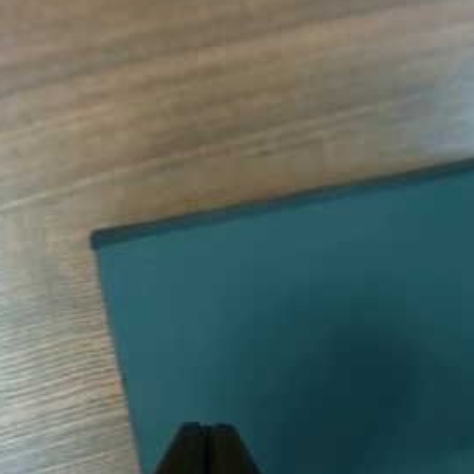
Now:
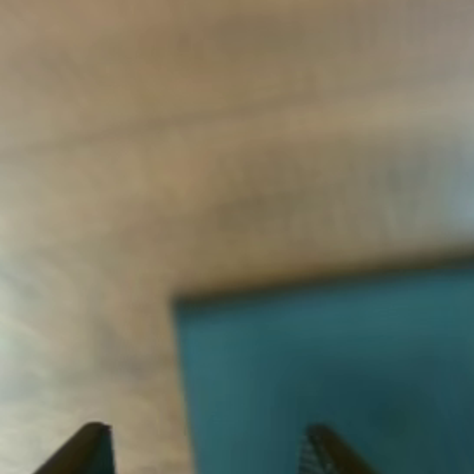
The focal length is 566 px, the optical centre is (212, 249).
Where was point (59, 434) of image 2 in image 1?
[8, 373]
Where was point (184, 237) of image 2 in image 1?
[121, 173]
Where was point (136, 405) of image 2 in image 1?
[82, 341]
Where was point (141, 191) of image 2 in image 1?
[75, 129]
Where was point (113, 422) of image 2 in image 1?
[64, 359]
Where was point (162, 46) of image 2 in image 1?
out of view
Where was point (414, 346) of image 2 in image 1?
[332, 262]
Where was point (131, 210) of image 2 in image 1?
[66, 149]
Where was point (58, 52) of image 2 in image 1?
out of view
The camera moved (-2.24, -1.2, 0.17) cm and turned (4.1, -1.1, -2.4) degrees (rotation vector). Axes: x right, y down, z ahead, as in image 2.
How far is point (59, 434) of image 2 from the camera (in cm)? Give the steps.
Match in image 1: (8, 373)
Lens distortion: small
Corrected for the turn = (8, 373) rotated by (-4.1, 1.1, 2.4) degrees = (11, 407)
Disparity in x = 11 − 59 = -48 px
Pixels from centre = 11 − 212 = -201 px
Depth = (focal length × move right − pixels from centre × move ahead) ÷ disparity = (566 × (-2.24) − (-201) × 0.17) ÷ (-48) = (-1267.84 − (-34.17)) ÷ (-48) = -1233.67 ÷ (-48) = 25.7 cm
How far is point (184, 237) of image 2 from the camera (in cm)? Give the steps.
Match in image 1: (121, 173)
Lens distortion: small
Corrected for the turn = (121, 173) rotated by (-4.1, 1.1, 2.4) degrees = (135, 211)
Disparity in x = 135 − 184 = -49 px
Pixels from centre = 135 − 212 = -77 px
Depth = (focal length × move right − pixels from centre × move ahead) ÷ disparity = (566 × (-2.24) − (-77) × 0.17) ÷ (-49) = (-1267.84 − (-13.09)) ÷ (-49) = -1254.75 ÷ (-49) = 25.6 cm
